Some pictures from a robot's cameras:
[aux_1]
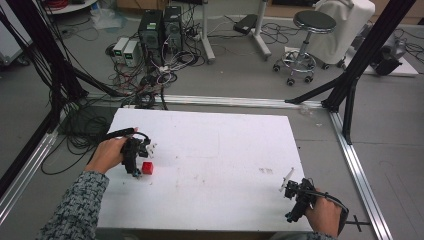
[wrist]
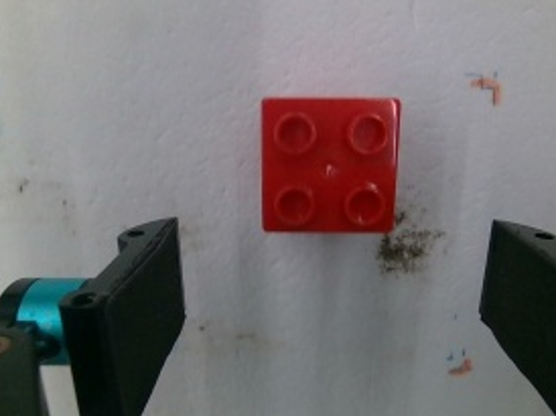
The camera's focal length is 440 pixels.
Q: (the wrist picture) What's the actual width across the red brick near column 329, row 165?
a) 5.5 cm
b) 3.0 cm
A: b
